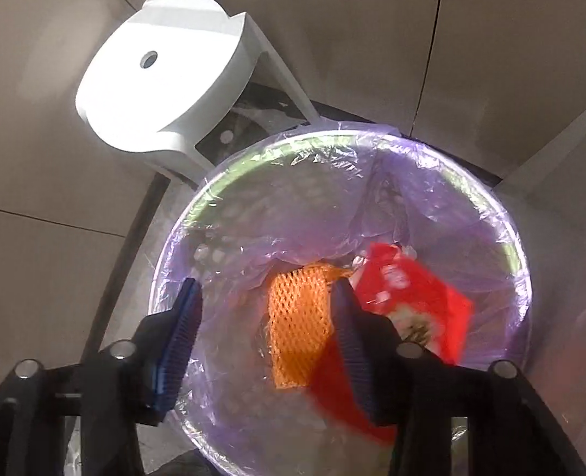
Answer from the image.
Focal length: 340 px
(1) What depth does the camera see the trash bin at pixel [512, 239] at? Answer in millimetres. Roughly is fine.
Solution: about 176 mm
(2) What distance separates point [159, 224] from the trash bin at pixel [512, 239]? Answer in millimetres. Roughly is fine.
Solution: about 845 mm
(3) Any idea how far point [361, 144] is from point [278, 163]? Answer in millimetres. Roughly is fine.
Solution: about 57 mm
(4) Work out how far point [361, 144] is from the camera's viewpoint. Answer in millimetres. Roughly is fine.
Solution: about 205 mm
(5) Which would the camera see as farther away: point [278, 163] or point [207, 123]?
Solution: point [207, 123]
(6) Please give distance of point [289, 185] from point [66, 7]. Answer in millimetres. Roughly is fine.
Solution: about 494 mm
